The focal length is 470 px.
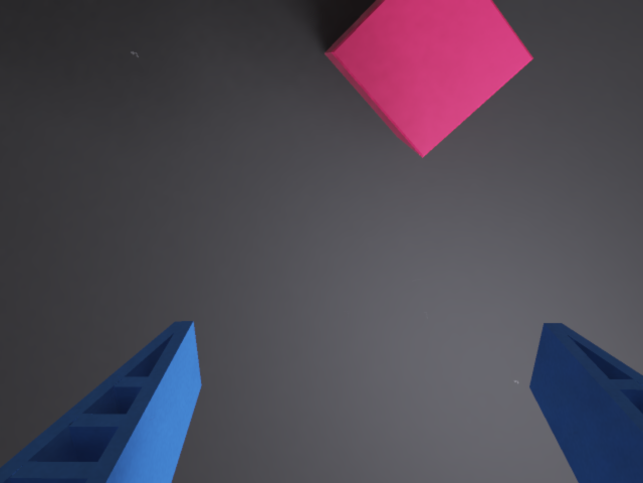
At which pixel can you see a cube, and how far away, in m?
(428, 62), 0.127 m

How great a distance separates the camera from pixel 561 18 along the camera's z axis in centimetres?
16.0

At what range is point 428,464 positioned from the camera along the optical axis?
0.231m

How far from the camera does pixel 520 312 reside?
7.94 inches

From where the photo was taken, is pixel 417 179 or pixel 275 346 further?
pixel 275 346

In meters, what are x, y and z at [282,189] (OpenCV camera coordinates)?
(-0.015, -0.020, 0.178)

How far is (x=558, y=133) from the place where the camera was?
17.4cm

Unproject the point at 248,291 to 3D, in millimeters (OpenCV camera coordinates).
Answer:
(-30, 20, 193)

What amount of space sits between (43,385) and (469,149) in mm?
203

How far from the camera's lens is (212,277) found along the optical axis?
19.0 cm

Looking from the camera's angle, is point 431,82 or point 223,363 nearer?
point 431,82

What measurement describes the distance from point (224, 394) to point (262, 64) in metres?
0.140

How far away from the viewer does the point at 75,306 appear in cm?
19.2

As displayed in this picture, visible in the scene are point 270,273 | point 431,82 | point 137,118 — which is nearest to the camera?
point 431,82

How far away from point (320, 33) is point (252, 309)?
0.109 metres

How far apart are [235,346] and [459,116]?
5.13 inches

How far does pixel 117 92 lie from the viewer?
163 millimetres

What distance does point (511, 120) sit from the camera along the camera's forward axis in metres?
0.172
